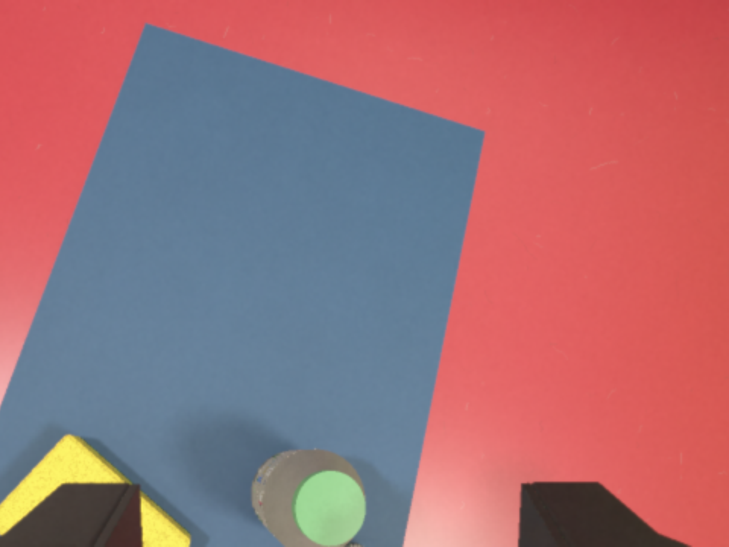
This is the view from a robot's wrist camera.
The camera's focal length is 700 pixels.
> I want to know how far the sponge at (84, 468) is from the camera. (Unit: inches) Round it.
approximately 14 in
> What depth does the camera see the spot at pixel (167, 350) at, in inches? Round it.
approximately 17 in
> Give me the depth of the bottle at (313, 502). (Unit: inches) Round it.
approximately 11 in
